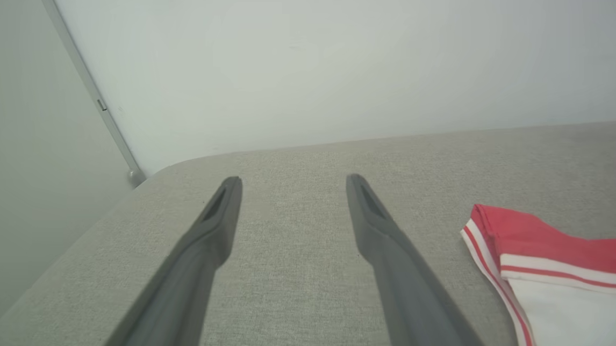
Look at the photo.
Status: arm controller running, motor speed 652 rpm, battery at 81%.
Prompt: Which is the more distant of point 286,229 and the pale wall at pixel 312,60? Reply in plain English.
Response: The farther one is the pale wall at pixel 312,60.

Prompt: In this image, is point 482,176 over 630 mm away from the camera?
Response: No.

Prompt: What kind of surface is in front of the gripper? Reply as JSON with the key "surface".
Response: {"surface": "flat grey speckled surface"}

Prompt: how far apart the pale wall at pixel 312,60 and point 286,229
Report lengths in mm. No need to be exact. Reply in plain English.
Response: About 442 mm.

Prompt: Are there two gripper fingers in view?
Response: Yes, two gripper fingers reach up from the bottom of the photo.

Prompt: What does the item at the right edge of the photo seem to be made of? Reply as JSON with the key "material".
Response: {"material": "fabric"}

Prompt: dist point 496,72 to point 188,326 in mm? No need to be exact. Reply in plain English.
Response: I'd say 707 mm.

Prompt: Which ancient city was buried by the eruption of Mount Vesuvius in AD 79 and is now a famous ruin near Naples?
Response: Pompeii was buried by the eruption of Mount Vesuvius in AD 79.

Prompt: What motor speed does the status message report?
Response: The reported motor speed is 652 rpm.

